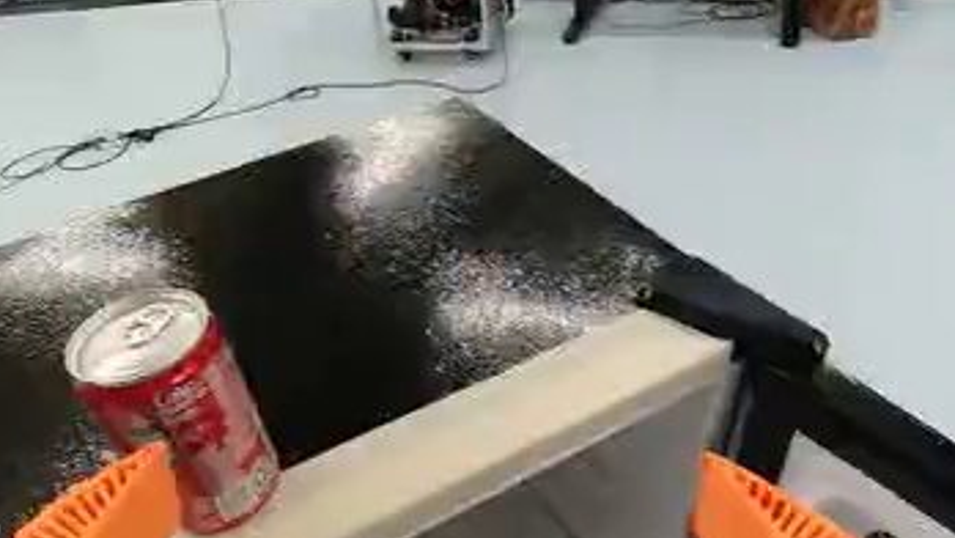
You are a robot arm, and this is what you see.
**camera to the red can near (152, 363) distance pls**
24 cm.

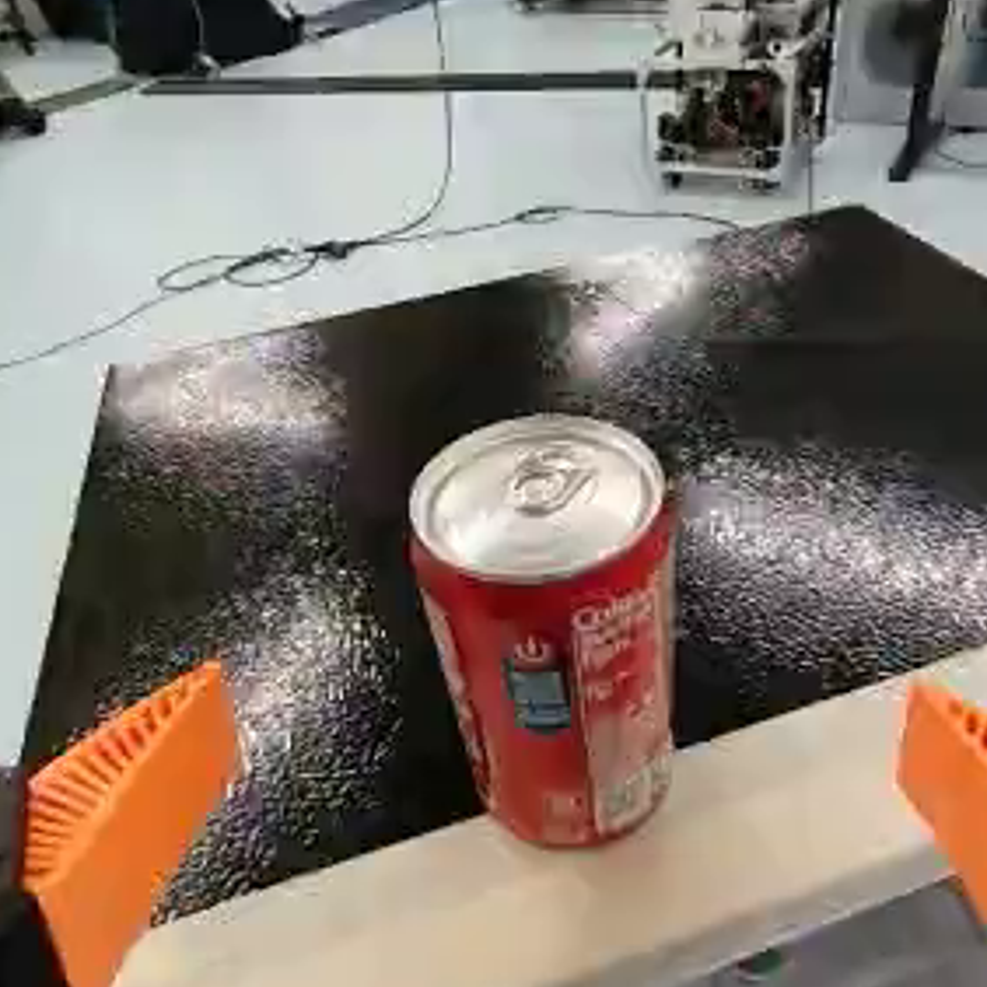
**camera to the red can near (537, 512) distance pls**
17 cm.

